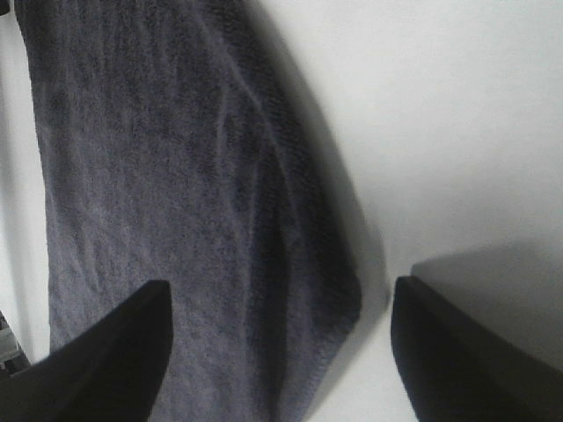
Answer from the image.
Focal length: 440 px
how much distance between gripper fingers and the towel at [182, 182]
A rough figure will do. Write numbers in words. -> Four inches
